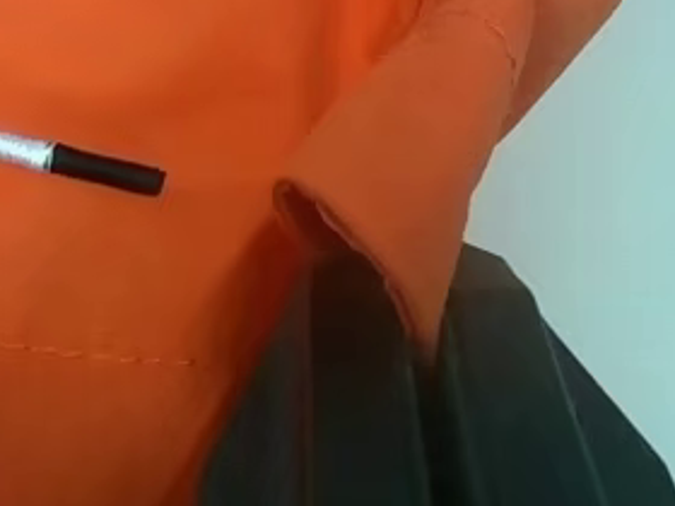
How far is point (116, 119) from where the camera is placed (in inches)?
4.22

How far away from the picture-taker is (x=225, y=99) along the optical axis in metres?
0.109

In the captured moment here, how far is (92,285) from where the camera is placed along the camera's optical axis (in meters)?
0.099

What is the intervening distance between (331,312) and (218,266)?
33mm

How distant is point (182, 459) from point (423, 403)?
0.101 feet

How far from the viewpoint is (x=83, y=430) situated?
92 mm

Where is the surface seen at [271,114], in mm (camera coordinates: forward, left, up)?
(109, 8, 16)

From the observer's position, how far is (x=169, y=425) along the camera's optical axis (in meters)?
0.093

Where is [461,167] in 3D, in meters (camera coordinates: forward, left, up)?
(0.076, -0.010, 0.007)

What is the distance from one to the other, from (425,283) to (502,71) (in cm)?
2.3

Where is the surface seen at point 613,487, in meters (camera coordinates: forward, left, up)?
(0.065, -0.018, -0.015)

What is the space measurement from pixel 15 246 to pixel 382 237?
1.84 inches

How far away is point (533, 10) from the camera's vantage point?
96 millimetres

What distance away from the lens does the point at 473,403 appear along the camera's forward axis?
0.218ft

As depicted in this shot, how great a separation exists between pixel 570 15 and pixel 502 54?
0.021 metres

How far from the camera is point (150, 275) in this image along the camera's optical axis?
0.329 ft

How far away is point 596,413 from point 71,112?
0.221 ft

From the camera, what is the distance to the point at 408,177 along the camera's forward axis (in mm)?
75
